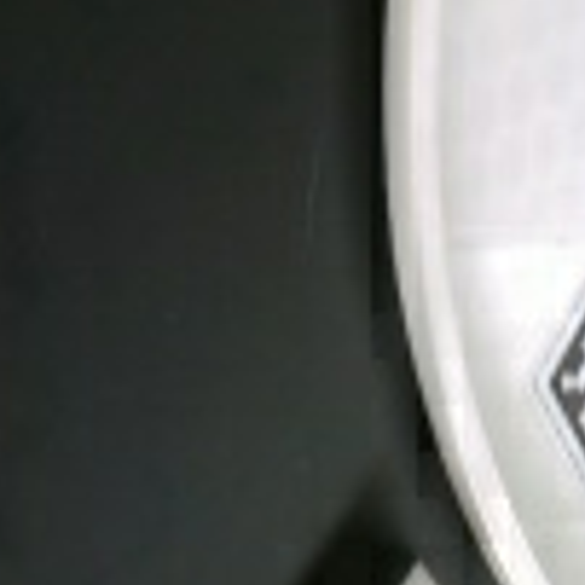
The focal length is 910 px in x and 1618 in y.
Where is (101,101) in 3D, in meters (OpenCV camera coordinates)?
(-0.045, -0.025, 0.210)

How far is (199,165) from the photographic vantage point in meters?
0.218

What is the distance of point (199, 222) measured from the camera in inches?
8.61

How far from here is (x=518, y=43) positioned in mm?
230

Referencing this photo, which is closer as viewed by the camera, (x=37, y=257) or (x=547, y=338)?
(x=37, y=257)

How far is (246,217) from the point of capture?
22.2 centimetres

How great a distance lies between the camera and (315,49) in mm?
223

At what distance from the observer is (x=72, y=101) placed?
208 millimetres

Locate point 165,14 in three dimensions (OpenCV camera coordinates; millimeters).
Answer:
(-30, -37, 212)

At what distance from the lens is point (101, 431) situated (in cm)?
21.6

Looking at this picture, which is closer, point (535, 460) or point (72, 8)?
point (72, 8)

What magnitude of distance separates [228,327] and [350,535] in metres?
0.044

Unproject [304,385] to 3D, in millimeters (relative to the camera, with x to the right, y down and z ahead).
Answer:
(3, 13, 229)

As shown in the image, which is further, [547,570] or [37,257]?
[547,570]

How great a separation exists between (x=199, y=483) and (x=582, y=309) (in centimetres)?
10.0

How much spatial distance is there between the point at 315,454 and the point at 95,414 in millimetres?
55

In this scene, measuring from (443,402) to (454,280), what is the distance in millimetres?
18

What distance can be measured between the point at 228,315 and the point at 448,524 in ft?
0.216

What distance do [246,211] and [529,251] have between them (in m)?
0.071

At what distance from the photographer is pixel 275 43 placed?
0.220 m

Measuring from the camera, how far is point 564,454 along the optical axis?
0.793 ft
